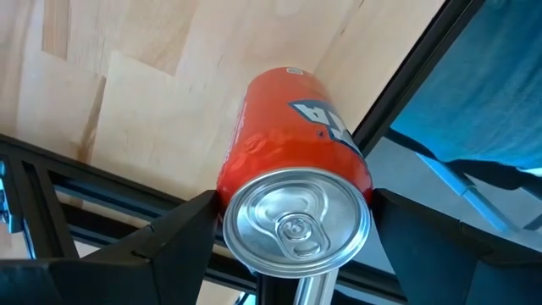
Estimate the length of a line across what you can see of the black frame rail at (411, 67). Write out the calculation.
Physical size ≈ 2.1 cm
Edge pixels: (402, 61), (425, 78)
Apparent size = √((425 − 402)² + (78 − 61)²) = 29 px
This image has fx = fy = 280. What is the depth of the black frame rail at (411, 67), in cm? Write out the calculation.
Distance from the camera = focal length × physical size ÷ apparent size = 280 × 2.1 ÷ 29 = 20.3 cm
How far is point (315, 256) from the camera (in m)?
0.105
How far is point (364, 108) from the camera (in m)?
0.209
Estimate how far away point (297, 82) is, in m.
0.152
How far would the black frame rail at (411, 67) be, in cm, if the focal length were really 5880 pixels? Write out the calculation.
Distance from the camera = focal length × physical size ÷ apparent size = 5880 × 2.1 ÷ 29 = 425.8 cm
